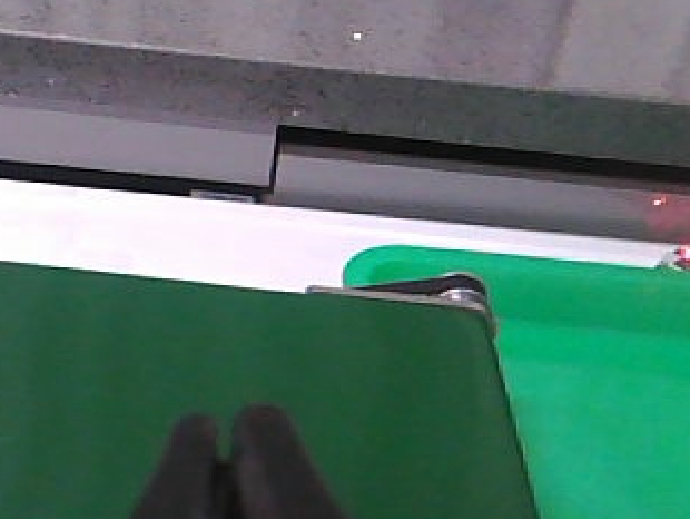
1. Would pixel x=472, y=16 be farther from the viewpoint than pixel x=546, y=473? Write 1 for yes and 0 for no.
1
2. Which one is closer up, pixel x=38, y=232 or pixel x=179, y=433?
Pixel x=179, y=433.
3. how far away is pixel x=639, y=221 from the camera in this shot
That's 677 mm.
4. Find the real distance, not the image one, between pixel x=179, y=433 and pixel x=488, y=165.
Roughly 567 mm in a straight line.
5. Let me check the distance from pixel x=38, y=232 to pixel x=546, y=473.
It's about 291 mm.
6. camera to pixel x=488, y=165 longer than camera to pixel x=419, y=504? Write 1 for yes and 0 for no.
1
7. Can you estimate how far pixel x=639, y=221 is from pixel x=472, y=16?
Somewhere around 162 mm.
